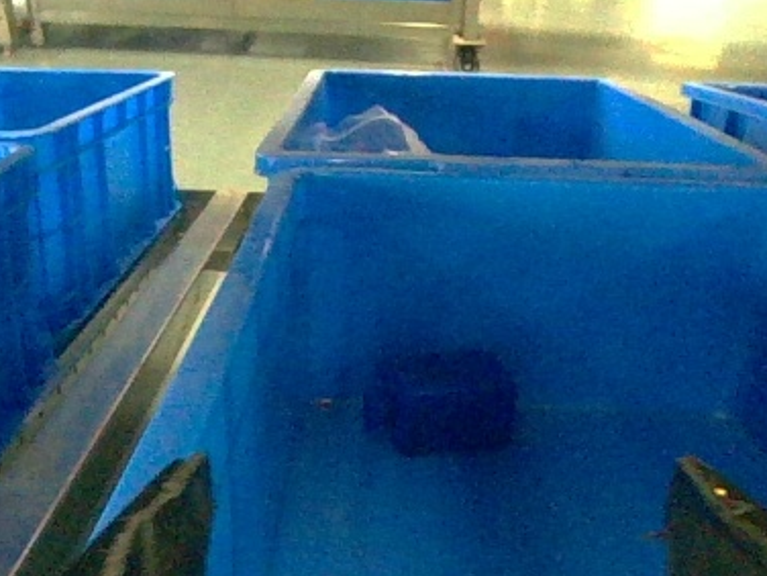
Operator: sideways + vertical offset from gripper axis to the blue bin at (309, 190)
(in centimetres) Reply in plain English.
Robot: The alignment correction needed for the blue bin at (309, 190) in gripper coordinates is 4.0 cm to the left and 11.9 cm down.
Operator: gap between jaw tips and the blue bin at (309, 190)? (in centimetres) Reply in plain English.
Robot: The gap from the gripper tips to the blue bin at (309, 190) is around 40.8 cm.
